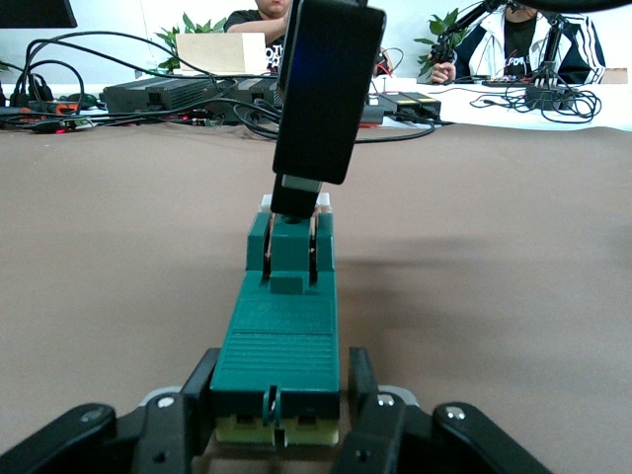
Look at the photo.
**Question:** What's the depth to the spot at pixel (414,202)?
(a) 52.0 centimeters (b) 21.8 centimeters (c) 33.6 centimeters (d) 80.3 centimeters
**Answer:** (c) 33.6 centimeters

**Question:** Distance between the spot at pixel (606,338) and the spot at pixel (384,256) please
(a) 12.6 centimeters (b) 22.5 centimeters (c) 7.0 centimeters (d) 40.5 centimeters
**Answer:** (a) 12.6 centimeters

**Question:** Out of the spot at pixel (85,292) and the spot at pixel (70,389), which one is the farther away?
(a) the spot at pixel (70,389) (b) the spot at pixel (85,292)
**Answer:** (b) the spot at pixel (85,292)

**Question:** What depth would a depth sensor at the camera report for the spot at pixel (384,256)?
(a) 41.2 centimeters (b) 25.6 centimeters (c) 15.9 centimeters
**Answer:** (b) 25.6 centimeters

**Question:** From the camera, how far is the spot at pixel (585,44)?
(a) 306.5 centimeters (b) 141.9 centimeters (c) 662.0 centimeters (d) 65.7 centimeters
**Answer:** (b) 141.9 centimeters

